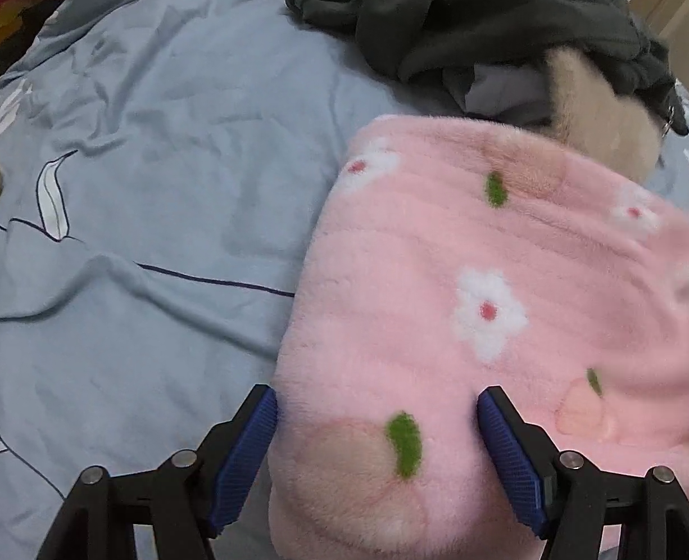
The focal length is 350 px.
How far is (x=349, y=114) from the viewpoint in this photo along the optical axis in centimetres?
25.0

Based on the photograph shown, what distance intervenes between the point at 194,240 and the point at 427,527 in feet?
0.642

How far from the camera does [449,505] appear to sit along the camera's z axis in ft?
0.283

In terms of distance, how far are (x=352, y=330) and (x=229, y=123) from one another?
0.665ft

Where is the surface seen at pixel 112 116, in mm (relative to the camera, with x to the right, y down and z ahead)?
(-211, -148, 232)

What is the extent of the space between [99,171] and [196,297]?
0.497 feet

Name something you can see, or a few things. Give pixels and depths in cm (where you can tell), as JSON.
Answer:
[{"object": "blue-grey bed sheet", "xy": [143, 154], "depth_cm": 22.5}, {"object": "dark grey garment", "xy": [480, 8], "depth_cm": 17.5}, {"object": "pink fleece garment", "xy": [480, 328]}]

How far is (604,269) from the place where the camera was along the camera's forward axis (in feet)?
0.456

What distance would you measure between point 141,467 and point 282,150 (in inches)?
8.74

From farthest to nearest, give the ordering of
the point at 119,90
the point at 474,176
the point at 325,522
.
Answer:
the point at 119,90 > the point at 474,176 > the point at 325,522

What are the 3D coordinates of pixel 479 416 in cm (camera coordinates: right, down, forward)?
(4.5, 4.6, 10.4)

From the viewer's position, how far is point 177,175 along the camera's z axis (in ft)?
0.720

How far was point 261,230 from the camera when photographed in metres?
0.211

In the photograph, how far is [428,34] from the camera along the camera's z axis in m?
0.211

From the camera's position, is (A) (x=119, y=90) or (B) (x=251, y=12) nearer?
(A) (x=119, y=90)

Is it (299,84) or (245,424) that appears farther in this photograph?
(299,84)

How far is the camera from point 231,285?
0.631ft

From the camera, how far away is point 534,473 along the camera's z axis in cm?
6.4
